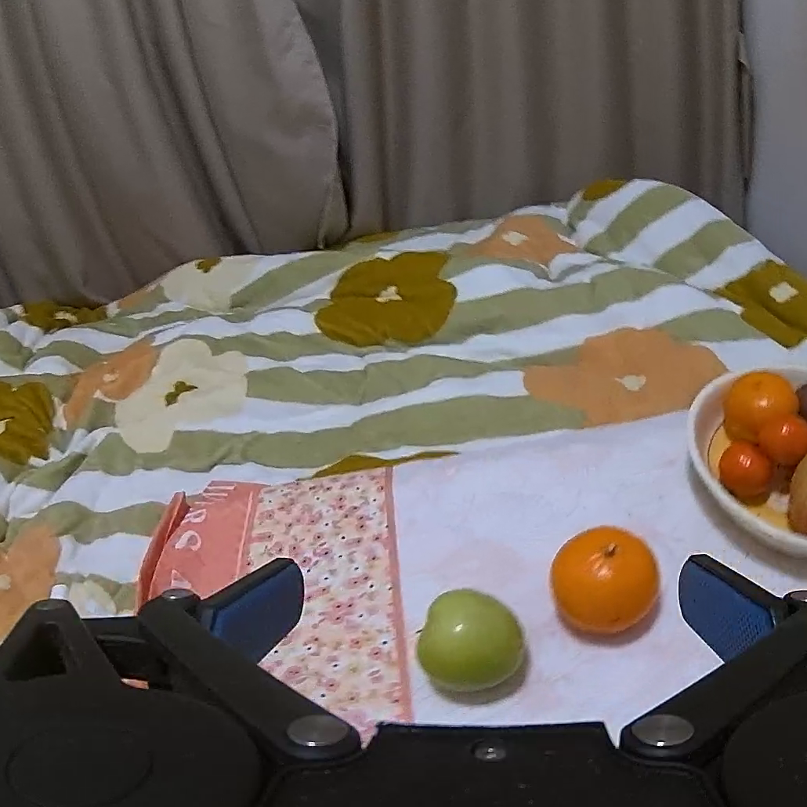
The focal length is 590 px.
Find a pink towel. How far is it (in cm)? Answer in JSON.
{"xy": [325, 578], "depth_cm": 36.8}
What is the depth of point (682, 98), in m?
1.257
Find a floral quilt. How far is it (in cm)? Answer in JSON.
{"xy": [360, 325], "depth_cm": 98.0}
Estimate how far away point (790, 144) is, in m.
1.139
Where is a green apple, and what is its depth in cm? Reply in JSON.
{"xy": [471, 640], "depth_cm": 27.8}
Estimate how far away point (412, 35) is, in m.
1.067
